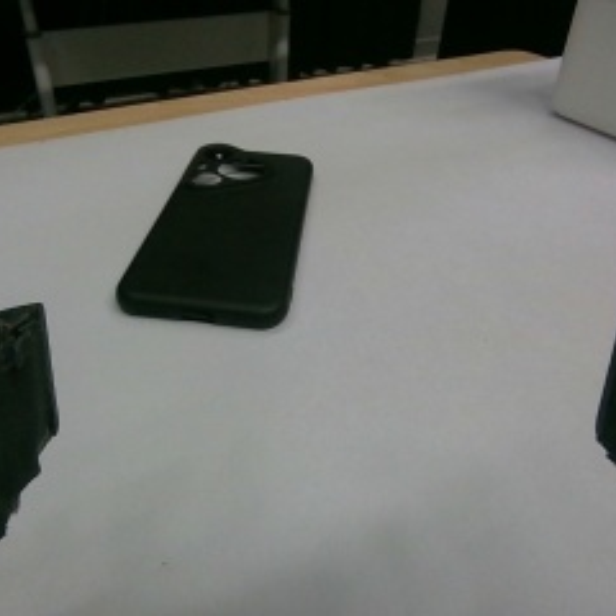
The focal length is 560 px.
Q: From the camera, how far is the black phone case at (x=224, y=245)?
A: 276 mm
